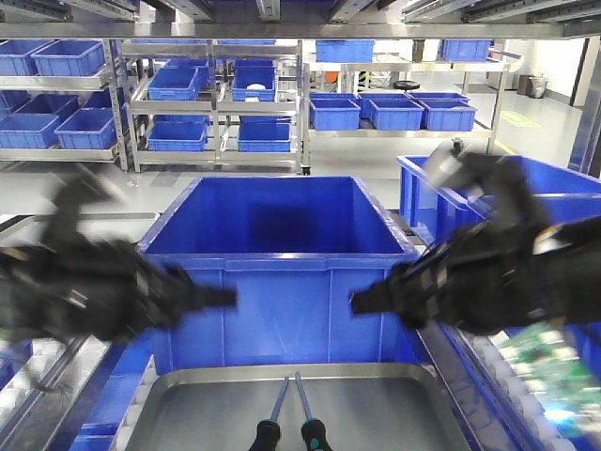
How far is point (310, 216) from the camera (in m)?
1.020
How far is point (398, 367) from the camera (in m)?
0.604
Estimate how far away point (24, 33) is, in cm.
102.3
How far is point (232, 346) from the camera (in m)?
0.603
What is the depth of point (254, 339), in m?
0.601
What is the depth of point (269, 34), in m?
1.045
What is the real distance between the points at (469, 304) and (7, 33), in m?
1.157
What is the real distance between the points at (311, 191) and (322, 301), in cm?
44.6
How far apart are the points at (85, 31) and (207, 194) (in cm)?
46.3
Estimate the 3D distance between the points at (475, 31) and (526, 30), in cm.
12.0
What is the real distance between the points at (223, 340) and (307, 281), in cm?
13.6
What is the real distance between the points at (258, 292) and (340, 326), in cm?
11.6
